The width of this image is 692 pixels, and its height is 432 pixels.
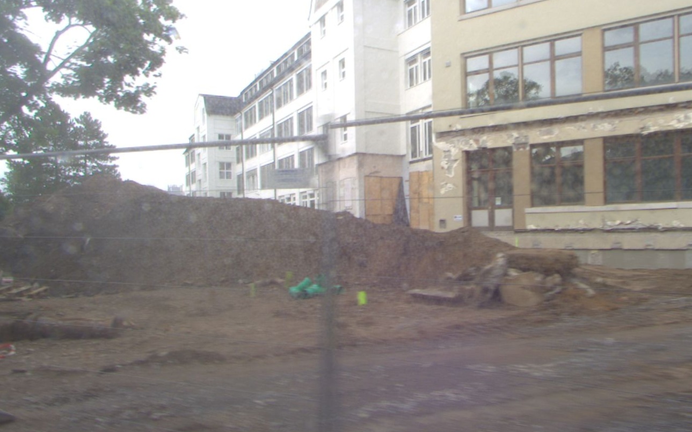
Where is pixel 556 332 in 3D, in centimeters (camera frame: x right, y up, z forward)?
(305, -162, 737)

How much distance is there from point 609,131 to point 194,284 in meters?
16.2

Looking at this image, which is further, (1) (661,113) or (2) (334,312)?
(1) (661,113)

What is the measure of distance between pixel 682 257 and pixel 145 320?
1831cm

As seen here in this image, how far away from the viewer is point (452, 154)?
78.0 ft

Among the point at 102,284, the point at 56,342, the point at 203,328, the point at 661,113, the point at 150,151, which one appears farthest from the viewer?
the point at 661,113

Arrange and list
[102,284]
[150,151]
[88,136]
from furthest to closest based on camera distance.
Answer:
[88,136] > [102,284] > [150,151]

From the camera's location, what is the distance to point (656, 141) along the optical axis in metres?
19.6

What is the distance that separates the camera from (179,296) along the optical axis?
11.3 m

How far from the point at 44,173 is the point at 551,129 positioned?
6602 cm

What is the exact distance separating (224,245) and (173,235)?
1.47 meters

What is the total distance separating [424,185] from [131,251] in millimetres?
22829

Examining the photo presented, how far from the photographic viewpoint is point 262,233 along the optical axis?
14.9 m

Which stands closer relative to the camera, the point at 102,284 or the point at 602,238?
the point at 102,284

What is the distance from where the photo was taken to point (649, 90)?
5.88 ft

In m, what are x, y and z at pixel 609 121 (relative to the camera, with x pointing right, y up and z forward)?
(10.28, 3.54, 19.94)

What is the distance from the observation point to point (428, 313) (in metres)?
8.50

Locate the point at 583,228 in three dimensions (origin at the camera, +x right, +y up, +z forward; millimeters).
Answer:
(9494, -461, 20356)

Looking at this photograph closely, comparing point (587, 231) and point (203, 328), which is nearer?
point (203, 328)

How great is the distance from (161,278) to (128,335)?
560 centimetres

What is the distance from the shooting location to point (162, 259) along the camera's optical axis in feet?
45.8

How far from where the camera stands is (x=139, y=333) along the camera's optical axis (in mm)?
7959

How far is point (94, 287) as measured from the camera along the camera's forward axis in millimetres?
13396
